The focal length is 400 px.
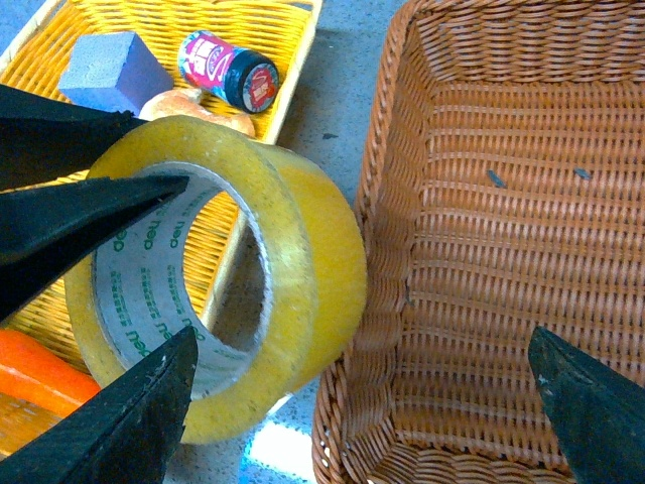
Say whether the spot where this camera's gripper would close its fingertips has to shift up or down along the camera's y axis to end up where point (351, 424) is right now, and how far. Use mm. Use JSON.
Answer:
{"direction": "down", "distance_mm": 75}

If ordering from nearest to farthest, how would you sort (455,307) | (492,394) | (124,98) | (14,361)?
(492,394)
(455,307)
(14,361)
(124,98)

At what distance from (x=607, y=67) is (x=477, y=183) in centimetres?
12.9

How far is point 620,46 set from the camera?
281 millimetres

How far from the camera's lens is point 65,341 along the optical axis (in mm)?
318

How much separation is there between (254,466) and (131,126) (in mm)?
227

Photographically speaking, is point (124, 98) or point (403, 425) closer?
point (403, 425)

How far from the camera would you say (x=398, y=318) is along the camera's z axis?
0.265 m

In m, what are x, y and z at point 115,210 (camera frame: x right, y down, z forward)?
(-0.068, -0.012, 0.131)

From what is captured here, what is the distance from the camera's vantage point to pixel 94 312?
0.501ft

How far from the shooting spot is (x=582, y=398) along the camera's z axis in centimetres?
7.8

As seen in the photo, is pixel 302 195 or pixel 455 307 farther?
pixel 455 307

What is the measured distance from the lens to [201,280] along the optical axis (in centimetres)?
31.2

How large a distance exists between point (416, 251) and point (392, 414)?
0.109 m

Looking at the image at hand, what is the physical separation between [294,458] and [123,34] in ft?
1.183

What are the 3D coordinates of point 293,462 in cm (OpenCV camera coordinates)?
(-1.9, 14.3, 26.4)

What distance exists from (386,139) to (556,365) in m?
0.197

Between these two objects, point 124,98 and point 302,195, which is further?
point 124,98

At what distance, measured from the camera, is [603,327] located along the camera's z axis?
243mm

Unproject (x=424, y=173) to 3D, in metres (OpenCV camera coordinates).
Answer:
(0.076, -0.055, 0.300)

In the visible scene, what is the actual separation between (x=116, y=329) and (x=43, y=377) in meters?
0.183

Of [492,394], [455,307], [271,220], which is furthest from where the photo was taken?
[455,307]

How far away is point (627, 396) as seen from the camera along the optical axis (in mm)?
71

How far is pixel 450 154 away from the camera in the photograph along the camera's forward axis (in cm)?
30.0

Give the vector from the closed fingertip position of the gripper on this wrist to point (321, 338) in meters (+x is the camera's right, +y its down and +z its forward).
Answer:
(-0.008, 0.006, 0.024)

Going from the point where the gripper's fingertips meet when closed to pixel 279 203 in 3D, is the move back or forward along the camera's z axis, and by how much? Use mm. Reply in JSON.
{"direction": "forward", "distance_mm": 18}

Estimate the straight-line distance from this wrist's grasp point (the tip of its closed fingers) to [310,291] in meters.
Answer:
0.021
